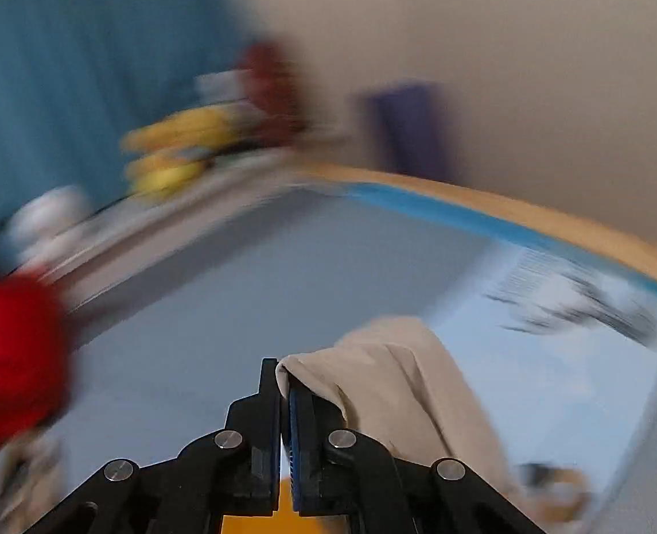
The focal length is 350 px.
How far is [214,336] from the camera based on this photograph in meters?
0.559

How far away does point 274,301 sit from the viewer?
0.595 meters

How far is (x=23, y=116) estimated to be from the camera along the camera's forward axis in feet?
3.420

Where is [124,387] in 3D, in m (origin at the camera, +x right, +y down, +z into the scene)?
(-0.337, 0.205, 0.498)

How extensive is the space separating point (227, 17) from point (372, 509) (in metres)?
1.909

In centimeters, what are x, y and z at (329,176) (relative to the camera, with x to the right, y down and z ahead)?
(0.5, -25.2, 97.0)

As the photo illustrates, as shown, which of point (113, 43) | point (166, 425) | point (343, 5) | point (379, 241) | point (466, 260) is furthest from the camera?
point (113, 43)

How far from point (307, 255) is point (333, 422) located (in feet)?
2.008

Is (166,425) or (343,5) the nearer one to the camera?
(166,425)

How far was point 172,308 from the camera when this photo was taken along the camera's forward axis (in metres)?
0.687

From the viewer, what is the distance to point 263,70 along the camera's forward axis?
973 mm

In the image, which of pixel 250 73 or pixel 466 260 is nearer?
pixel 466 260

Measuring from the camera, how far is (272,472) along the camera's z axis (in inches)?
2.82

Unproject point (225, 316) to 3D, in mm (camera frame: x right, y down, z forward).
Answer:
(-182, 88, 603)

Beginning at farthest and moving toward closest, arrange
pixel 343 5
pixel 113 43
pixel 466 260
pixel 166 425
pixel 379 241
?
pixel 113 43 → pixel 343 5 → pixel 379 241 → pixel 466 260 → pixel 166 425

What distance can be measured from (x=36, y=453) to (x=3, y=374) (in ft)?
0.495

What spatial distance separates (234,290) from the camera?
26.51 inches

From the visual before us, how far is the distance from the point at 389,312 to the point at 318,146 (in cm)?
79.8

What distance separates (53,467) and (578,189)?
120.2 centimetres

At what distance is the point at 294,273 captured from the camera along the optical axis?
0.656m

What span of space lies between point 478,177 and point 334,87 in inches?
21.76

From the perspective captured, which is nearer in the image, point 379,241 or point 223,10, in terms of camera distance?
point 379,241

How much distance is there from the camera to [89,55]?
1.127 meters
